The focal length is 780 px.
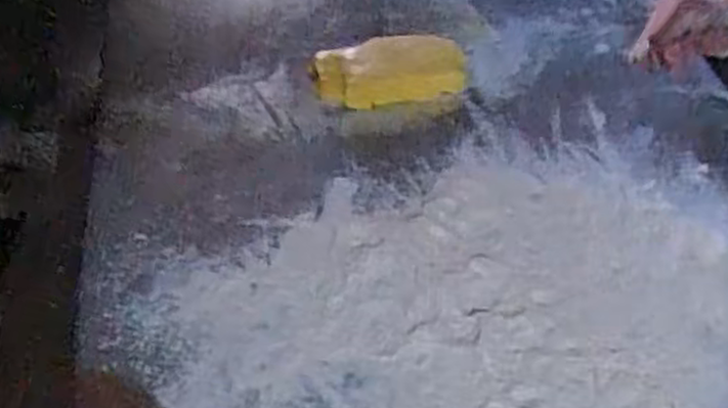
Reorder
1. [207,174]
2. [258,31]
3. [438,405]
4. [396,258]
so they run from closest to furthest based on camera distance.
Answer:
[438,405], [396,258], [207,174], [258,31]

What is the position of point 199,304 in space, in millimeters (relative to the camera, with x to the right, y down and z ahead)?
(-131, 80, 619)

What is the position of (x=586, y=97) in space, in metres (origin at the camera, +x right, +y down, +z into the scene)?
(0.223, -0.107, 0.792)

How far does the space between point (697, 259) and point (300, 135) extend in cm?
37.2

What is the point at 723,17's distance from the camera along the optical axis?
0.71 m

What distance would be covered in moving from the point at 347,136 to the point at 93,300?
27.9 centimetres

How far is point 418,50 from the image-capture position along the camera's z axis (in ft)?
2.60

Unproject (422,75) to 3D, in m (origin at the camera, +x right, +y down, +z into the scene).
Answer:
(0.058, -0.129, 0.787)

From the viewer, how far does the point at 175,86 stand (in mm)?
791

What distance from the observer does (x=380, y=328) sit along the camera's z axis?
23.63 inches

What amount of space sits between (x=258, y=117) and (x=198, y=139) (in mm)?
64

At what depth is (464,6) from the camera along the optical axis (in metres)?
0.88

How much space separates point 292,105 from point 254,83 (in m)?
0.05

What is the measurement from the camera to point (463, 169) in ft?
2.36

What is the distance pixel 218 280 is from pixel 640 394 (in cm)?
33.4

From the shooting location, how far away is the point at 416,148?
0.73 metres

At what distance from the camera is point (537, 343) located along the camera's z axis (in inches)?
23.68

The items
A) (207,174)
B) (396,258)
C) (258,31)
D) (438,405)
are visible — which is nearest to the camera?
(438,405)

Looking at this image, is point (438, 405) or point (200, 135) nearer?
point (438, 405)

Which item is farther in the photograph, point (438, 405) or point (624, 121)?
point (624, 121)

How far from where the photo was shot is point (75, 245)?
654mm

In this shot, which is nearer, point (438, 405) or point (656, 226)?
point (438, 405)

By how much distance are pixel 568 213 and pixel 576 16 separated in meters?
0.29
